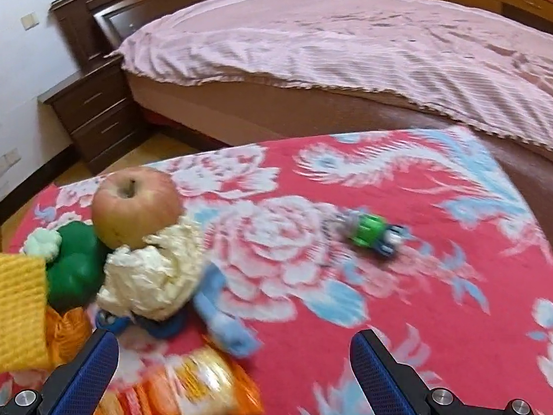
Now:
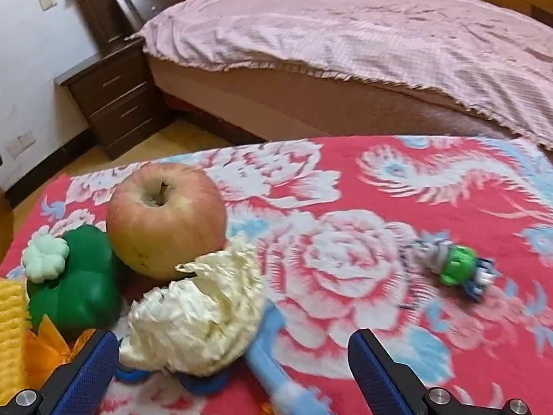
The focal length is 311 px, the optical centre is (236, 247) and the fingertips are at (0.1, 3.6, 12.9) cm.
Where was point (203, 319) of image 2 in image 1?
[158, 271]
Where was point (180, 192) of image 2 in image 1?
[145, 186]
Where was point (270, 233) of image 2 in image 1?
[218, 218]
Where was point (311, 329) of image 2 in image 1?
[247, 285]
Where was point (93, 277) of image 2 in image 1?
[82, 258]
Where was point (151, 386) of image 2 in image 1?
[126, 336]
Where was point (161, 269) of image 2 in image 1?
[131, 243]
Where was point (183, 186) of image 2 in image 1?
[148, 182]
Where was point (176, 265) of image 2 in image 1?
[142, 237]
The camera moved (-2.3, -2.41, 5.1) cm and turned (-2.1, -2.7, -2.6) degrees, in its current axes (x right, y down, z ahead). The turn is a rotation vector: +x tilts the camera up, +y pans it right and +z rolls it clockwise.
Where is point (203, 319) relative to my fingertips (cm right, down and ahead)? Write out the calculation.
Same point in image 1: (158, 271)
Lens distortion: small
Without the rotation = (158, 271) rotated by (2.1, 2.7, 2.6) degrees = (173, 256)
Parallax in y = 256 - 319 = -63 px
Pixels from centre = 256 - 247 = 9 px
Depth = (focal length * move down - pixels from centre * move ahead) / parallax = (311 * (-2.41) - 9 * 5.1) / (-63) = (-749.51 - 45.9) / (-63) = -795.41 / (-63) = 12.6 cm
Right of the camera = (x - centre x) * depth / focal length = (203 - 236) * 12.6 / 311 = -1.3 cm
Down from the camera = (y - centre y) * depth / focal length = (319 - 247) * 12.6 / 311 = 2.9 cm
From the fingertips = (right, down, depth) - fingertips = (-1.3, 2.9, 12.6) - (0.1, 3.6, 12.9) = (-1.4, -0.7, -0.3) cm
Between the fingers? yes
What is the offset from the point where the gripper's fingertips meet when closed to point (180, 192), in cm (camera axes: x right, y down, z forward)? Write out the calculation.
Same point in image 1: (145, 186)
Lens distortion: too large to triangulate
Estimated depth: about 15.7 cm
Right of the camera = (x - centre x) * depth / focal length = (180 - 236) * 15.7 / 311 = -2.8 cm
Down from the camera = (y - centre y) * depth / focal length = (192 - 247) * 15.7 / 311 = -2.8 cm
From the fingertips = (right, down, depth) - fingertips = (-2.8, -2.8, 15.7) - (0.1, 3.6, 12.9) = (-2.9, -6.4, 2.8) cm
Between the fingers? no
